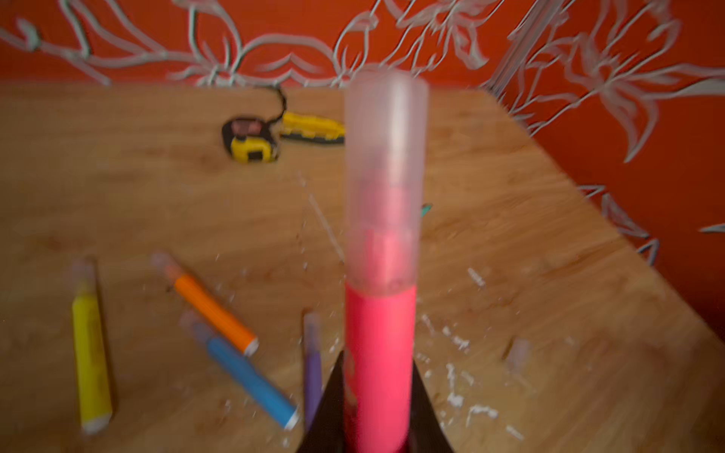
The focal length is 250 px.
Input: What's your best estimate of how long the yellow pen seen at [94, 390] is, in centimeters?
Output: 14.3 cm
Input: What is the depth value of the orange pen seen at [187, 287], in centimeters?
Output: 24.4 cm
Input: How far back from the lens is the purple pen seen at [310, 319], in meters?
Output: 0.263 m
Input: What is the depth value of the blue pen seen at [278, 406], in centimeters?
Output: 21.4 cm
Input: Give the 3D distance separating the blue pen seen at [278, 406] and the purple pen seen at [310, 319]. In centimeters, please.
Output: 7.2 cm
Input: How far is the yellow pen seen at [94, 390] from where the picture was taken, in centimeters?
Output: 19.1 cm
